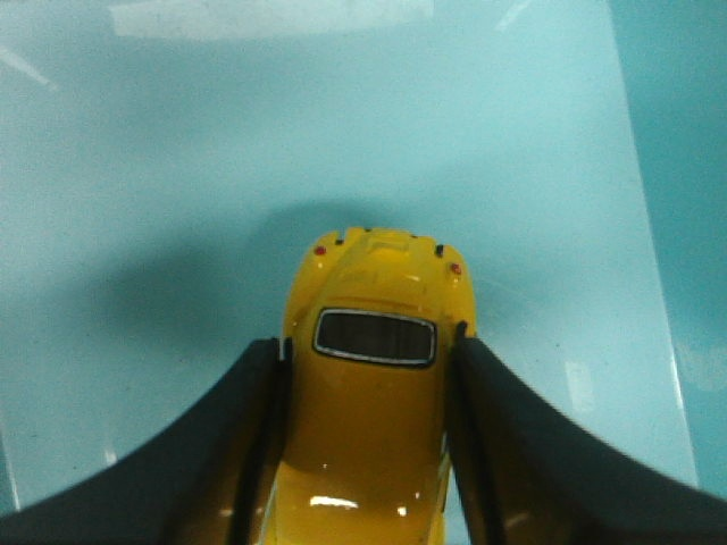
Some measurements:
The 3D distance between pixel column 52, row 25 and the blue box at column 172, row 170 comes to 60 millimetres.
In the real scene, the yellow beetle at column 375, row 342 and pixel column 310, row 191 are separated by 88 millimetres, point to point.
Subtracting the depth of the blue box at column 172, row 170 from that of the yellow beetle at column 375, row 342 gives -72 millimetres.
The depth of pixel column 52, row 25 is 181 millimetres.
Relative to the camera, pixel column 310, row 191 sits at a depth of 189 millimetres.
